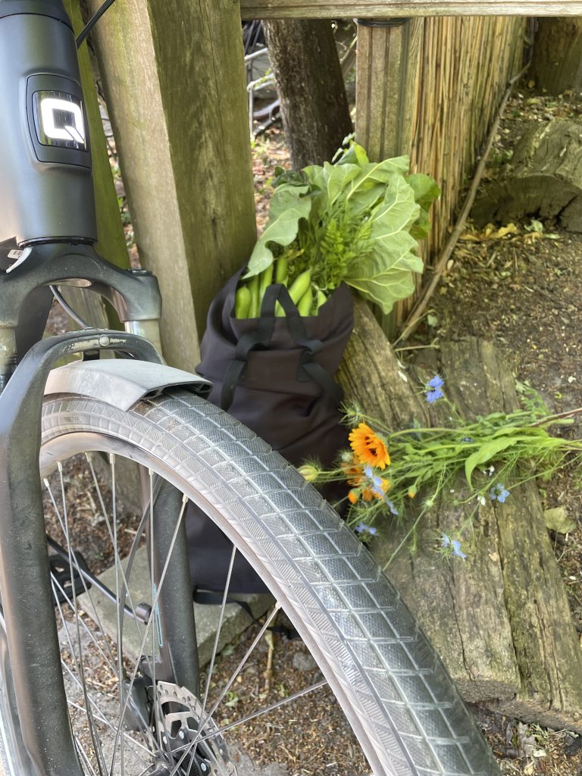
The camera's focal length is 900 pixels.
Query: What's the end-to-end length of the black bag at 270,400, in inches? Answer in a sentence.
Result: The real-world length of the black bag at 270,400 comes to approximately 17 in.
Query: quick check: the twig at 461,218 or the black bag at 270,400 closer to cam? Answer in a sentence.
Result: From the camera's viewpoint, the closer of the twig at 461,218 and the black bag at 270,400 is the black bag.
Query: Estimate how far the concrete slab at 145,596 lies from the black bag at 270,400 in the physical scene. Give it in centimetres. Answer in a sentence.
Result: The concrete slab at 145,596 lies at a distance from the black bag at 270,400 of about 37 cm.
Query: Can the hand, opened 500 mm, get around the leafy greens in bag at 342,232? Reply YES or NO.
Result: YES
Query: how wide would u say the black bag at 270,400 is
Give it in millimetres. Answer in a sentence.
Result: The black bag at 270,400 is approximately 211 mm in width.
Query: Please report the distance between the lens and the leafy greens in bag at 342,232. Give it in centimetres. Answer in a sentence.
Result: The leafy greens in bag at 342,232 lies at roughly 132 cm from the camera.
